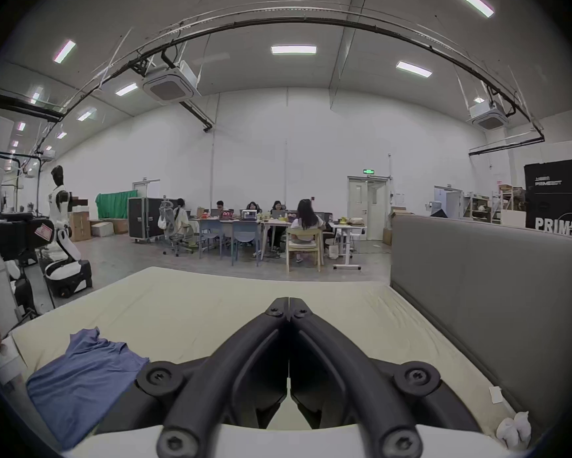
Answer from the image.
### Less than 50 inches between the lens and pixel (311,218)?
No.

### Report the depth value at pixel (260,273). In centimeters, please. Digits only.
292.6

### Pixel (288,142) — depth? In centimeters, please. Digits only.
578.8

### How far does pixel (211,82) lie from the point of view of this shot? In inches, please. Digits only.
195.9

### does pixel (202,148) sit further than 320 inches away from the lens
No.

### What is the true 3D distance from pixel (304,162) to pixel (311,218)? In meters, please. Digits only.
3.654

